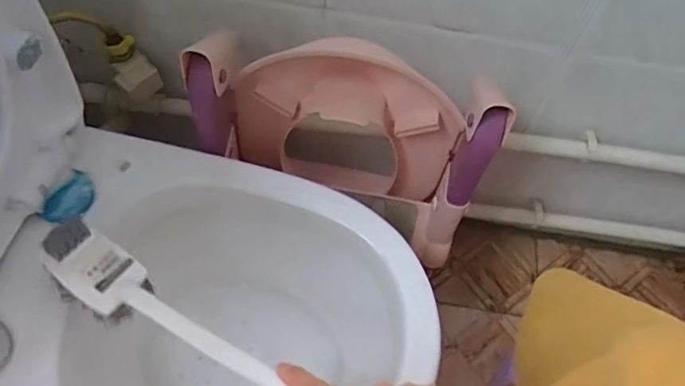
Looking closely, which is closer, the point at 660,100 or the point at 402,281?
the point at 402,281

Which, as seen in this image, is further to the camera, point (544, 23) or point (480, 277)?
point (480, 277)

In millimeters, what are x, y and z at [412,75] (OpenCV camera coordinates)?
(74, -124, 558)

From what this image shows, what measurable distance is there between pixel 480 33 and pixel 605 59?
0.479 feet

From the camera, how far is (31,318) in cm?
49.1

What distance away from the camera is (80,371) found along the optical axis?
0.505 meters

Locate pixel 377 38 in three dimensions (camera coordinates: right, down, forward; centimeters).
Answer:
(4.2, -18.4, 63.4)

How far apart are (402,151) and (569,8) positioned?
0.805ft

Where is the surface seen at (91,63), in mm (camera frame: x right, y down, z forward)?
(-361, -186, 765)

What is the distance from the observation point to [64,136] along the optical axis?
1.780 ft

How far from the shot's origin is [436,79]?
0.647 meters

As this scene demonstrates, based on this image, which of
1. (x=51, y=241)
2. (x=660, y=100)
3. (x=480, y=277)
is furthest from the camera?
(x=480, y=277)

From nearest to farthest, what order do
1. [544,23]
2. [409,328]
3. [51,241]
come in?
[51,241] → [409,328] → [544,23]

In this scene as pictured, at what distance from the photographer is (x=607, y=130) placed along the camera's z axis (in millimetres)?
715

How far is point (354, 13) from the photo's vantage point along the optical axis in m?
0.625

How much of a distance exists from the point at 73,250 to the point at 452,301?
2.137ft

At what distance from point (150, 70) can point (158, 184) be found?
0.164m

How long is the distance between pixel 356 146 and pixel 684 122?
44.3 cm

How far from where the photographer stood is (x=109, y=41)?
67.5 cm

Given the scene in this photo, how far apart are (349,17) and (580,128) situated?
1.136ft

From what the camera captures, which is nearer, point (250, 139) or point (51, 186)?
point (51, 186)

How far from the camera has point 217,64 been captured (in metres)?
0.539

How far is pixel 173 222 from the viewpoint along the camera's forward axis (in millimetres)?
652
